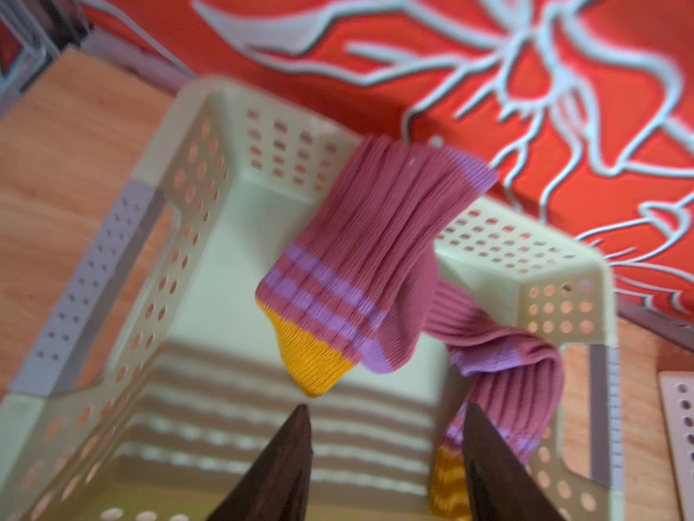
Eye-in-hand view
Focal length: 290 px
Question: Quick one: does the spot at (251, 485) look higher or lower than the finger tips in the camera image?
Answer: lower

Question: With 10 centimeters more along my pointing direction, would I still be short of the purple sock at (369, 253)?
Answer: nope

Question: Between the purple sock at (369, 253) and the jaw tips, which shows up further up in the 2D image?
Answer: the purple sock at (369, 253)

